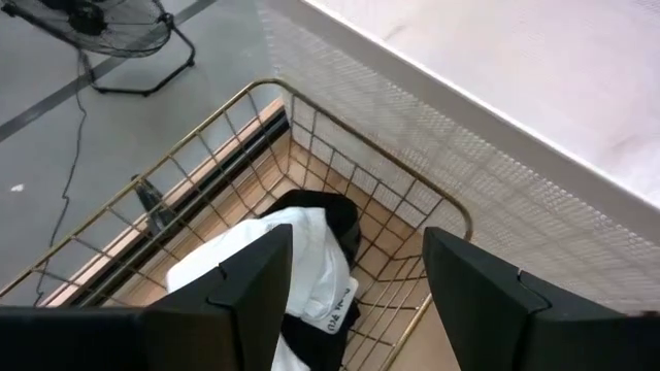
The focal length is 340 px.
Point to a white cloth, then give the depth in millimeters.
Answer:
(311,262), 258 millimeters

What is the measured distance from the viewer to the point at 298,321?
268 mm

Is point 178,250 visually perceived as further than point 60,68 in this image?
No

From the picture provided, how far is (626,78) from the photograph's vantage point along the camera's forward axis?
0.359 m

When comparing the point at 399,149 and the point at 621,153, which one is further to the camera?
the point at 621,153

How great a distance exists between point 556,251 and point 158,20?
1431 mm

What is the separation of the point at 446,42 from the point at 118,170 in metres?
1.289

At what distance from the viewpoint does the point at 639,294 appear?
204 mm

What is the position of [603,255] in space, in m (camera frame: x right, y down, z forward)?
(0.162, 0.040, 0.197)

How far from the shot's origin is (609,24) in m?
0.339

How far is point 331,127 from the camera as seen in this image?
302mm

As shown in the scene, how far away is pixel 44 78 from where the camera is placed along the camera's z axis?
4.800ft

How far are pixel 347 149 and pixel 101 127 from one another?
144.0 cm

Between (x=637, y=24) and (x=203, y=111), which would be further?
(x=203, y=111)

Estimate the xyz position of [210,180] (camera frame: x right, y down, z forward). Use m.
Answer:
(-0.128, -0.008, 0.351)

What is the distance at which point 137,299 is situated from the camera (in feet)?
1.063

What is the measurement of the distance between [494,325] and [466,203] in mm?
197

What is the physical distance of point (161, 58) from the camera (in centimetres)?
153.2
